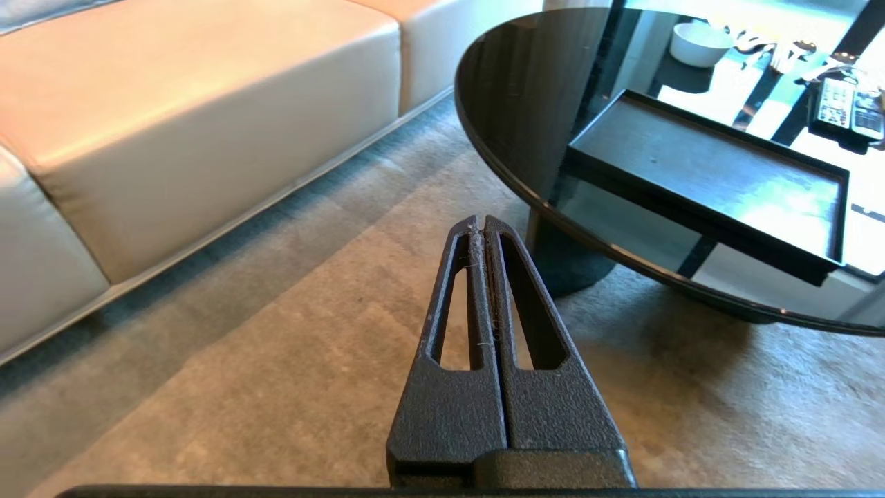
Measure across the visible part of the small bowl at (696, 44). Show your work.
Actual size: about 10.5 cm
Edge pixels: (672, 40), (727, 50)
Size in pixels = sqrt((727 - 672)^2 + (50 - 40)^2) = 56 px
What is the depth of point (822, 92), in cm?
84.8
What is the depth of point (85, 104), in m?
0.685
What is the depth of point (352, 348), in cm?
91.4
